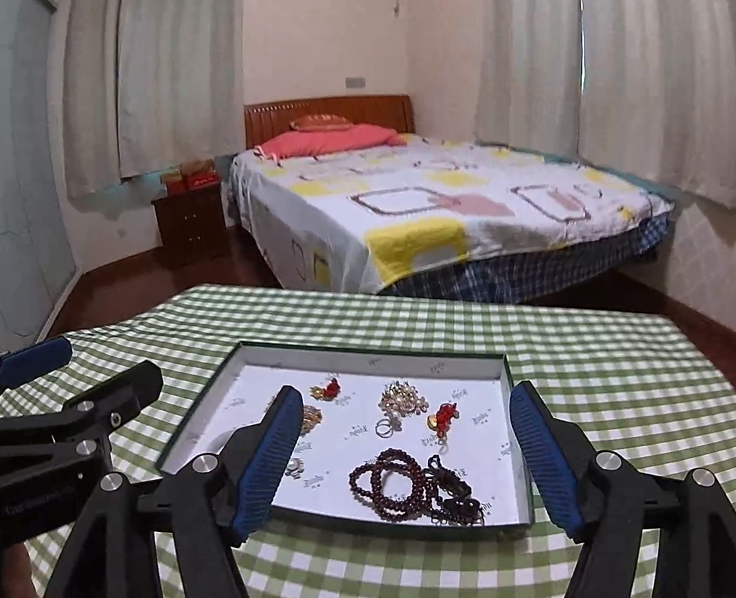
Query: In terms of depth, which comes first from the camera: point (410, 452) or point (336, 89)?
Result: Point (410, 452).
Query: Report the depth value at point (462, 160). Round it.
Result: Approximately 1.6 m.
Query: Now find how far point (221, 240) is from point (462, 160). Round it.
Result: Approximately 1.6 m.
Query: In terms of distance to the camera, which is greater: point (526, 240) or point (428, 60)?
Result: Point (428, 60).
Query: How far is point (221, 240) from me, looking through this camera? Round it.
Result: Approximately 2.2 m.
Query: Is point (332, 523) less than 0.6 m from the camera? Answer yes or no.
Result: Yes.
